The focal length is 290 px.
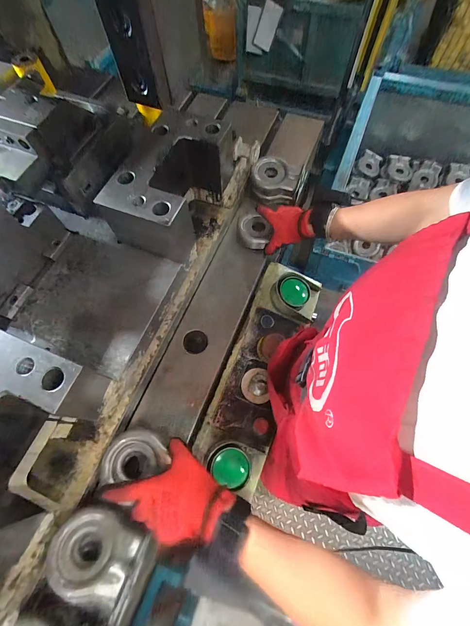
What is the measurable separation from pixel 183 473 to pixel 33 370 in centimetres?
22.0

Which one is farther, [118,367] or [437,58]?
[437,58]

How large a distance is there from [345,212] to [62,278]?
49.7cm

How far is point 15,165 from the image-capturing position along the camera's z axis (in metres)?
0.459

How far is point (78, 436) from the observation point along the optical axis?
1.614 ft

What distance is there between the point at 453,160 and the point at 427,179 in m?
0.095

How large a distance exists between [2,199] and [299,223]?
51.4 centimetres

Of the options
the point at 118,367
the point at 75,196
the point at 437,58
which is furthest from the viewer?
the point at 437,58

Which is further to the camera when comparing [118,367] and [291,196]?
[291,196]

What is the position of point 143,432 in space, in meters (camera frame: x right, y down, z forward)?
(-0.138, 0.180, 0.440)

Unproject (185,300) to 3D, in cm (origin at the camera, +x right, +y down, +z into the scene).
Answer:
(-10.2, -2.6, 59.4)

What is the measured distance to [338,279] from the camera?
1.022m

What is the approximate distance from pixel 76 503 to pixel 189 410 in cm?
21.6

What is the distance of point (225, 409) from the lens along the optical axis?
0.552m

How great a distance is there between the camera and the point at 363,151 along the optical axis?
3.640 feet

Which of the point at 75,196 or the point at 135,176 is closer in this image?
the point at 135,176

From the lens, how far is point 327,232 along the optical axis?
0.536m

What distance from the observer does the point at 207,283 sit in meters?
0.653

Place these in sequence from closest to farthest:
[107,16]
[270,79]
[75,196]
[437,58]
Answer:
[107,16], [75,196], [270,79], [437,58]

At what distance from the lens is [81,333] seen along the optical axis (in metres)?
0.465

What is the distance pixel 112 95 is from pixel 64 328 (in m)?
0.415

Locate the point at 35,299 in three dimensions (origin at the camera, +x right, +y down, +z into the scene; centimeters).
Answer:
(-33.7, -2.3, 49.0)

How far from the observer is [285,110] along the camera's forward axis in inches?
58.98
